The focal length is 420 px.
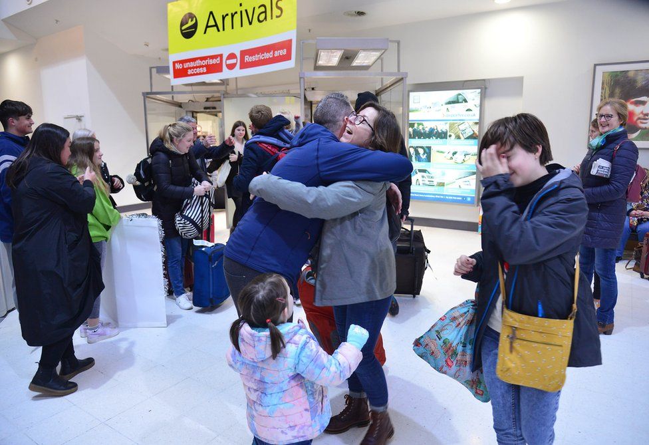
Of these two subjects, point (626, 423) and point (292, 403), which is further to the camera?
point (626, 423)

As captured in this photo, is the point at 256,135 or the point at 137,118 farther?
the point at 137,118

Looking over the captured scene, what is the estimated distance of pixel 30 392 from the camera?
8.17 feet

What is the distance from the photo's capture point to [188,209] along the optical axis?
3619 millimetres

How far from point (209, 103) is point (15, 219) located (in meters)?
5.14

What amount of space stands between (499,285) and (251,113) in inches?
88.2

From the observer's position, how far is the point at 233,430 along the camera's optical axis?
2133mm

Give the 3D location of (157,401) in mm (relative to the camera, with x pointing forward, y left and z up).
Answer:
(2389, 951, -1017)

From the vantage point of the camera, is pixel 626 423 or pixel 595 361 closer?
pixel 595 361

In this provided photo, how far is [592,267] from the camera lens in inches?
127

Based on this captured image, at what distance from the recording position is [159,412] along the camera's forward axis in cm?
229

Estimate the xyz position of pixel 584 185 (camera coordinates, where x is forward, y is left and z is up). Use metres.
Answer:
(3.15, -1.95, 0.27)

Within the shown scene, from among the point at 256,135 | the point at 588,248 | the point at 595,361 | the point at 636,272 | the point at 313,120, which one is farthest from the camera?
the point at 636,272

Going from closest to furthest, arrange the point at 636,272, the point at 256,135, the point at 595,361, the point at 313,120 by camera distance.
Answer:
the point at 595,361
the point at 313,120
the point at 256,135
the point at 636,272

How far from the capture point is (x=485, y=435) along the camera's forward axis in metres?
2.07

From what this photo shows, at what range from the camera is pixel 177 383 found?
8.45 feet

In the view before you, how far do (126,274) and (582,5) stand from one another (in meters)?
6.33

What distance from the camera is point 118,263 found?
327 centimetres

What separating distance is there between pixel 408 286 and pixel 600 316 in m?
1.50

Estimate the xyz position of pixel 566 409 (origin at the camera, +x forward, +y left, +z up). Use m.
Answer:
(2.28, -1.31, -1.01)

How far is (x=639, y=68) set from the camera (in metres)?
5.29

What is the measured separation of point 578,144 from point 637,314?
305 centimetres

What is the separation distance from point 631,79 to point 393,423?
5543 mm
